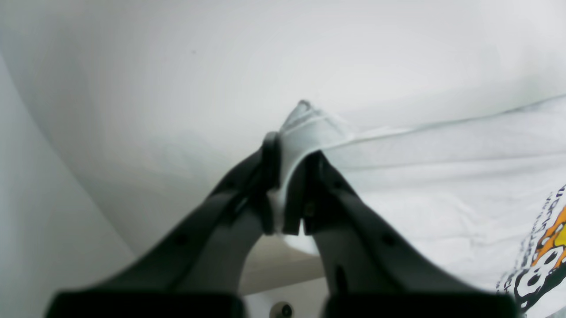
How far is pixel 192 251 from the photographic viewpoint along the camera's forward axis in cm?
5.8

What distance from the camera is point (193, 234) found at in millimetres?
63

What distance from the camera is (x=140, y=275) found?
0.051m

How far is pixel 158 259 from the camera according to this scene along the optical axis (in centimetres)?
5.6

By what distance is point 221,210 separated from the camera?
0.072 metres

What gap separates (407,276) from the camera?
5.3 cm
